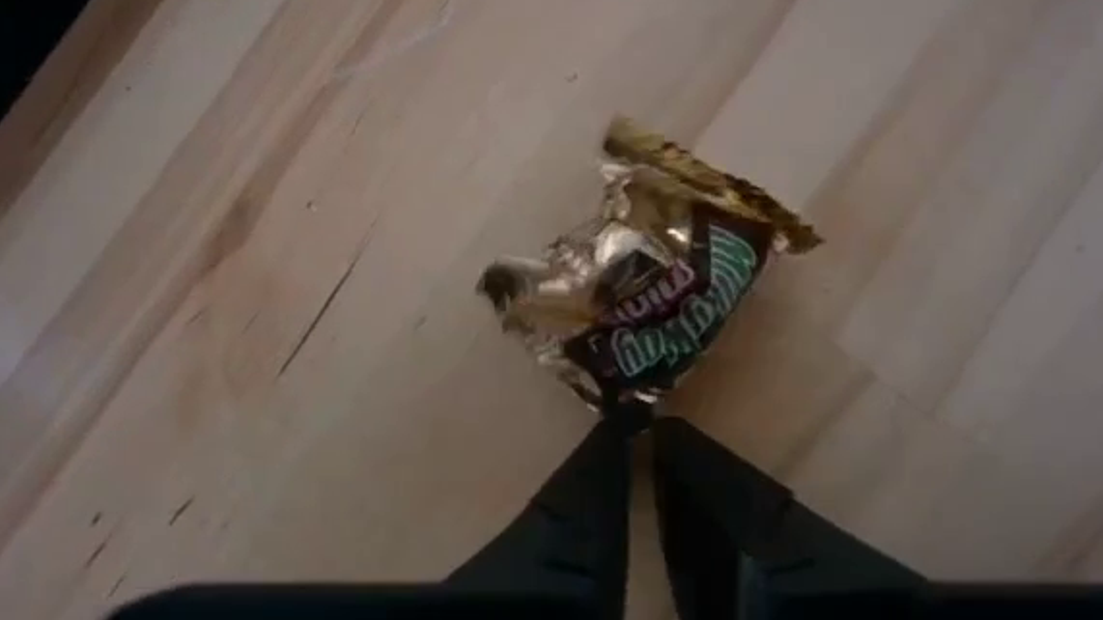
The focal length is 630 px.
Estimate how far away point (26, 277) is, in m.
0.122
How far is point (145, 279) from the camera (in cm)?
11.7
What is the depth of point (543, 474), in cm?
10.0
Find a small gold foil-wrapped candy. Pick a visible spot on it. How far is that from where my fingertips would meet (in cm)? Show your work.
Where the fingertips would meet: at (634, 448), depth: about 11.0 cm
Small gold foil-wrapped candy: at (617, 306), depth: about 8.6 cm
Forward = object depth - fingertip depth = 8.6 - 11.0 = -2.4 cm
Right of the fingertips: about -0.4 cm
Down from the fingertips: about -2.4 cm
Total distance = sqrt(forward^2 + right^2 + down^2) = sqrt((-2.4)^2 + (-0.4)^2 + (-2.4)^2) = 3.4 cm
